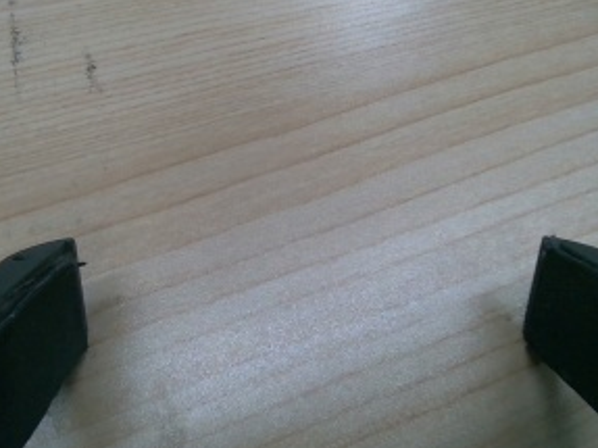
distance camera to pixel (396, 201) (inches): 4.5
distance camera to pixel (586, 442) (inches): 3.7
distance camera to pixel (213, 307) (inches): 3.9
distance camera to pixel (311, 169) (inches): 4.6
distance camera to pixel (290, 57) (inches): 5.3
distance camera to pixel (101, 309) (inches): 3.8
